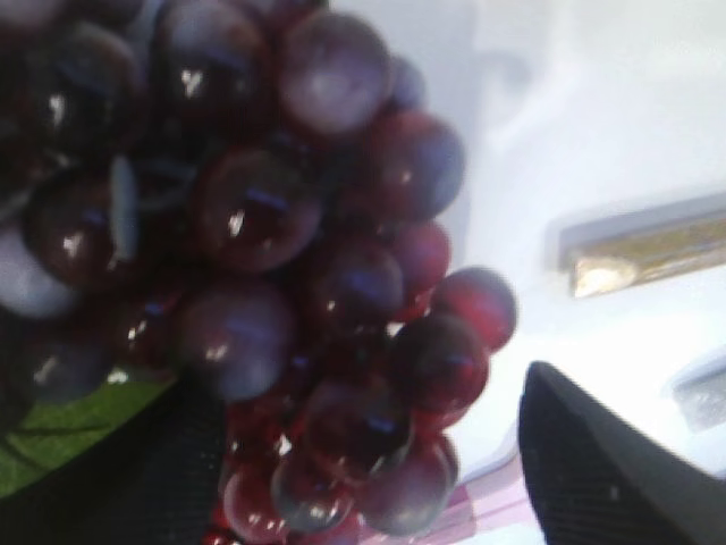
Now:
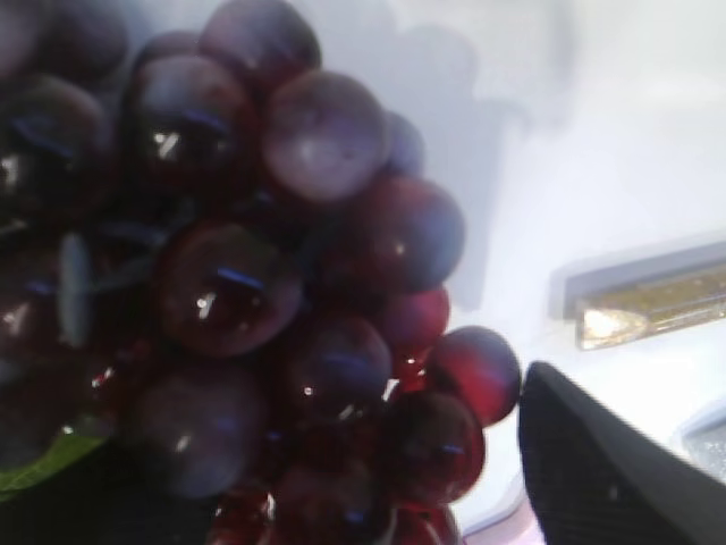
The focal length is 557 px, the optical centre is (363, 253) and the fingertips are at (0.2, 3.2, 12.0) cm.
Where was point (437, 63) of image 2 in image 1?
[439, 14]
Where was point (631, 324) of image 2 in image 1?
[622, 272]
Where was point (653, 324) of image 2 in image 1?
[643, 272]
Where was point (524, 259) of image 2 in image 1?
[520, 209]
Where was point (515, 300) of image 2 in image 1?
[512, 249]
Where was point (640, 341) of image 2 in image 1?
[632, 288]
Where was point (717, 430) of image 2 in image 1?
[708, 382]
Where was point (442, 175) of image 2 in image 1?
[443, 112]
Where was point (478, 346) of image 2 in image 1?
[479, 279]
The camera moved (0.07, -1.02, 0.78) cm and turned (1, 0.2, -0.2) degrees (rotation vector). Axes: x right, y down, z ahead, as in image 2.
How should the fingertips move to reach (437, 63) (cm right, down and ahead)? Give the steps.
In image 1: (439, 14)
Lens distortion: small
With the camera's turn undone = (439, 14) rotated by (-1, -0.2, 0.2) degrees = (437, 26)
Shift in y = 26 − 63 = -37 px
Pixels from centre = 26 − 253 = -227 px
Depth = (focal length × move down − pixels from centre × move ahead) ÷ shift = (557 × (-1.02) − (-227) × 0.78) ÷ (-37) = (-568.14 − (-177.06)) ÷ (-37) = -391.08 ÷ (-37) = 10.6 cm
Right of the camera = (x − centre x) × depth ÷ focal length = (437 − 363) × 10.6 ÷ 557 = 1.4 cm
Down from the camera = (y − centre y) × depth ÷ focal length = (63 − 253) × 10.6 ÷ 557 = -3.6 cm
Offset = (right, down, depth) − fingertips = (1.4, -3.6, 10.6) − (0.2, 3.2, 12.0) = (1.2, -6.8, -1.4) cm
Between the fingers? no
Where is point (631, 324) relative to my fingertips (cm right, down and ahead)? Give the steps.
In image 1: (622, 272)
Lens distortion: small
With the camera's turn undone = (622, 272) rotated by (-1, -0.2, 0.2) degrees = (620, 283)
Shift in y = 283 − 324 = -41 px
Pixels from centre = 283 − 253 = 30 px
Depth = (focal length × move down − pixels from centre × move ahead) ÷ shift = (557 × (-1.02) − 30 × 0.78) ÷ (-41) = (-568.14 − 23.4) ÷ (-41) = -591.54 ÷ (-41) = 14.4 cm
Right of the camera = (x − centre x) × depth ÷ focal length = (631 − 363) × 14.4 ÷ 557 = 6.9 cm
Down from the camera = (y − centre y) × depth ÷ focal length = (324 − 253) × 14.4 ÷ 557 = 1.8 cm
Offset = (right, down, depth) − fingertips = (6.9, 1.8, 14.4) − (0.2, 3.2, 12.0) = (6.7, -1.4, 2.4) cm
Between the fingers? no
